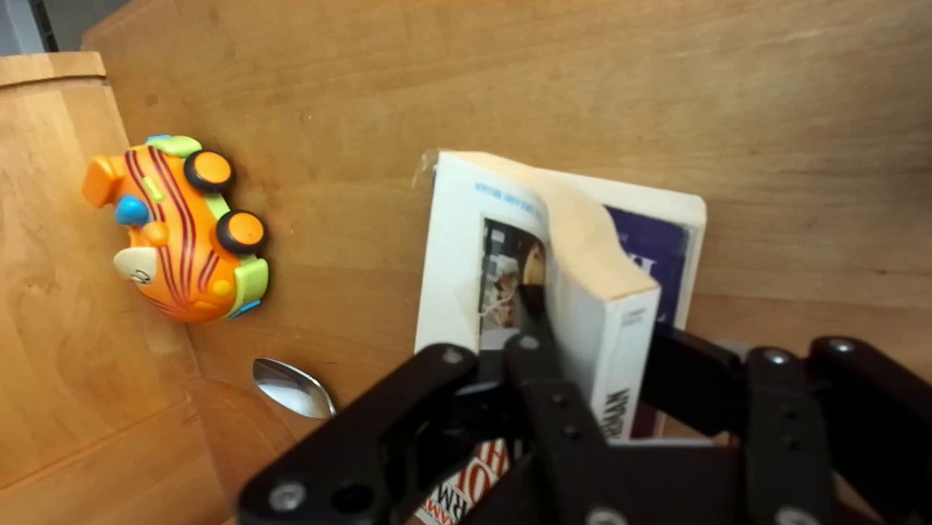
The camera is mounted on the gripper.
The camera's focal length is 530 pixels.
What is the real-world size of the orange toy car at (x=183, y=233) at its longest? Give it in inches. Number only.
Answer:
4.6
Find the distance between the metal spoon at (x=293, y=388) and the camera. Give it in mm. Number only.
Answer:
356
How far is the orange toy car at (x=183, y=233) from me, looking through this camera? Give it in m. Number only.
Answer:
0.316
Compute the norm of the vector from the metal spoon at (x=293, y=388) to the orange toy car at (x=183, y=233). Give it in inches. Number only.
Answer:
4.7
